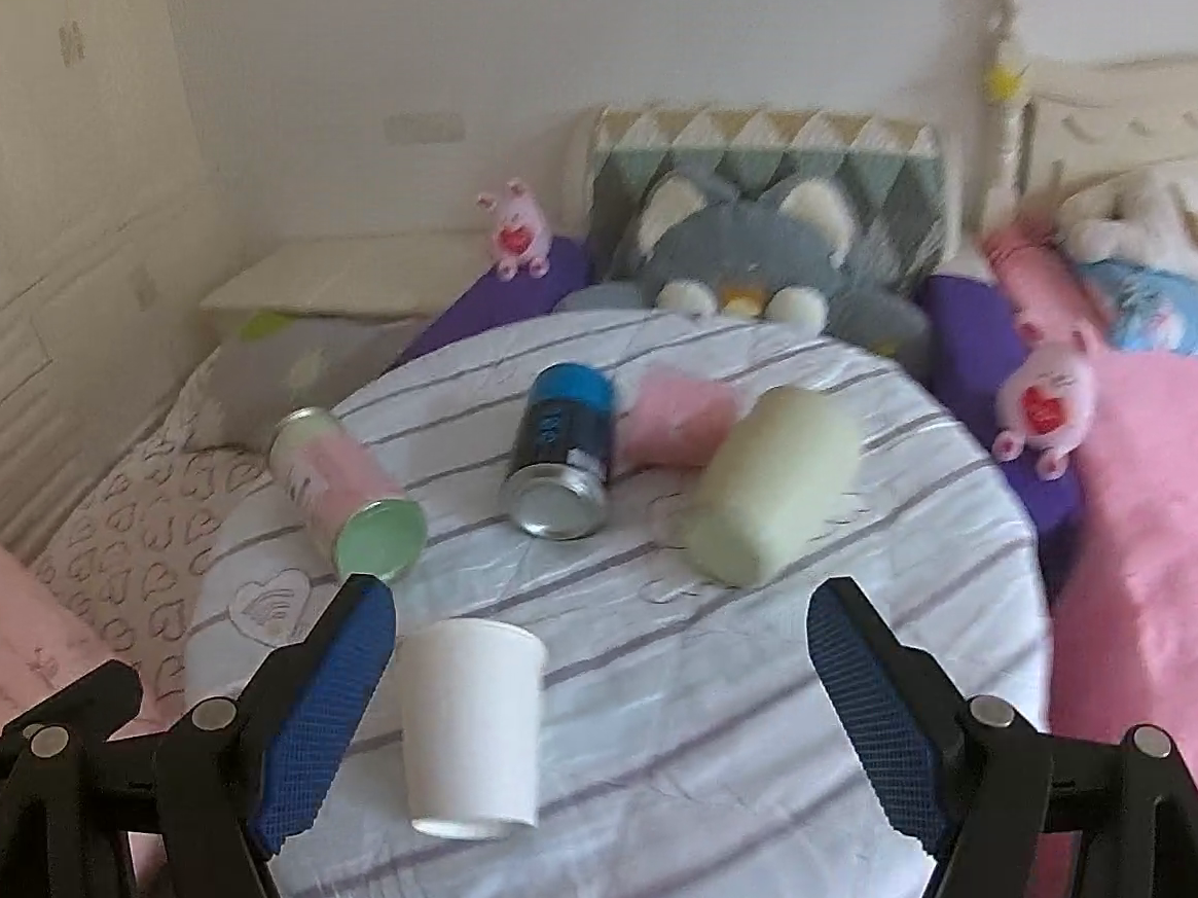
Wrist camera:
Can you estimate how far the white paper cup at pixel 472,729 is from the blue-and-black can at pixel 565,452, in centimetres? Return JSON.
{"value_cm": 17}
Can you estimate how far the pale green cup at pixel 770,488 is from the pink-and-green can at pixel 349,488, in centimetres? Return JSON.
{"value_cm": 23}
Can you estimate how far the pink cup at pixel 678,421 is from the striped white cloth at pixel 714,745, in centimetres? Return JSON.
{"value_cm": 20}
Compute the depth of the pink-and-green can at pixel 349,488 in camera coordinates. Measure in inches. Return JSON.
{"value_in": 14}
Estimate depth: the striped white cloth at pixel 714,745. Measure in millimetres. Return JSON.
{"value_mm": 263}
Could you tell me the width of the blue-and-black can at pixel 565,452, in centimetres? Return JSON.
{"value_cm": 6}
